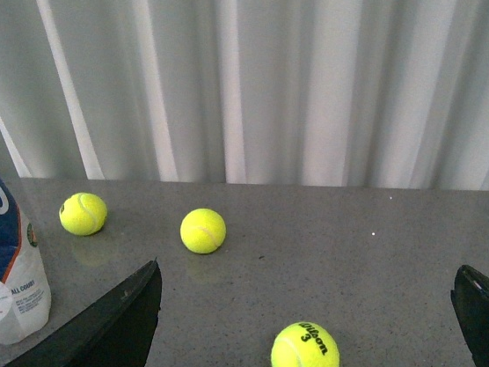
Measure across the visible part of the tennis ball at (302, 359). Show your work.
True size ≈ 6.5 cm
Edge pixels: (271, 359), (339, 359)
Size in pixels = 339 - 271 = 68 px
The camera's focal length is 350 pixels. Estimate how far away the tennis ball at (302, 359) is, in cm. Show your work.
Distance from the camera = focal length * true size / size in pixels = 350 * 6.5 / 68 = 33.5 cm
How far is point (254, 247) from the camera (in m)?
0.553
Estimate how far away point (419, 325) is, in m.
0.430
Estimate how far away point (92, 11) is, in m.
0.578
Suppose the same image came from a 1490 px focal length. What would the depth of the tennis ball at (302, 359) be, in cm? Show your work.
Distance from the camera = focal length * true size / size in pixels = 1490 * 6.5 / 68 = 142.4 cm
